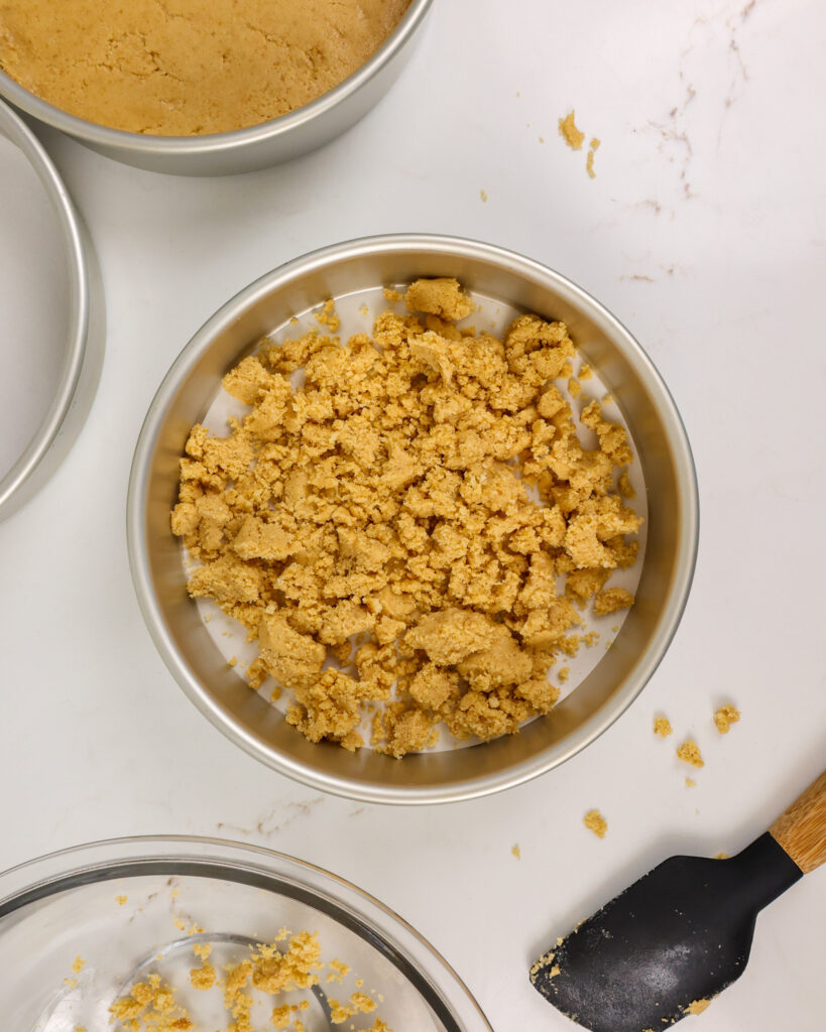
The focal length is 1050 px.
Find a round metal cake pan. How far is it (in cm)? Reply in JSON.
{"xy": [445, 764], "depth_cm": 39.9}
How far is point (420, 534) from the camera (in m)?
0.386
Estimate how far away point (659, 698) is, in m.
0.416
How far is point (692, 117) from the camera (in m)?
0.423
